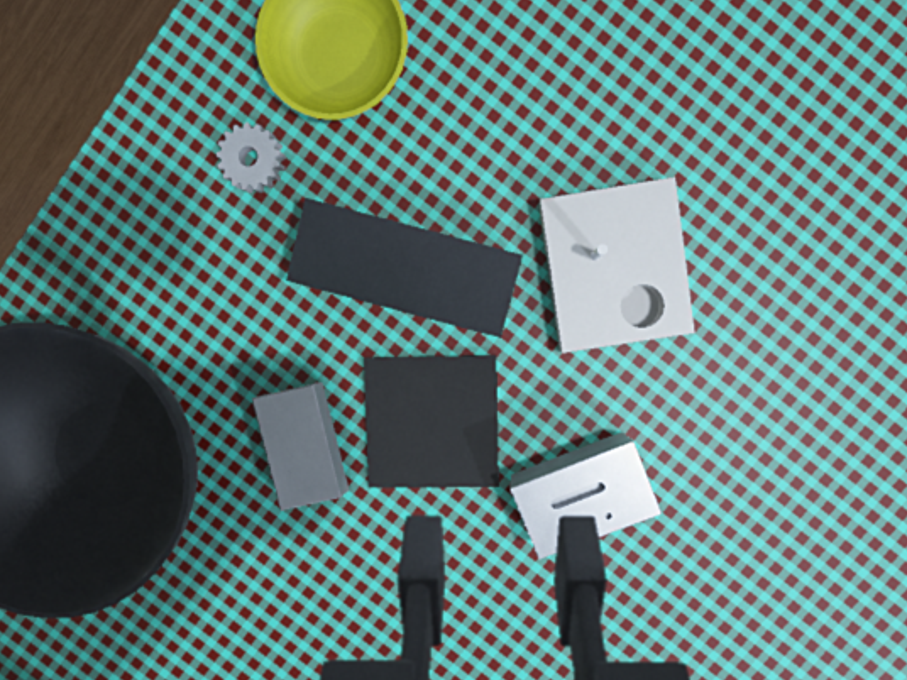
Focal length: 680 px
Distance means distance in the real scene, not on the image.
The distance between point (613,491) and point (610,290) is 11.2 centimetres.
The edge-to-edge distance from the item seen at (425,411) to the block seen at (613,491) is 0.7 centimetres.
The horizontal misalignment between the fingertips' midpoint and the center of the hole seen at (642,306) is 9.5 centimetres.
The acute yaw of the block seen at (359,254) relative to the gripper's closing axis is 15 deg.
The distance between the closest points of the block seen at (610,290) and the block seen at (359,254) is 1.5 centimetres.
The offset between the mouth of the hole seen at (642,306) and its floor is 1.6 centimetres.
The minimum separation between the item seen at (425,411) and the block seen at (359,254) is 1.1 centimetres.
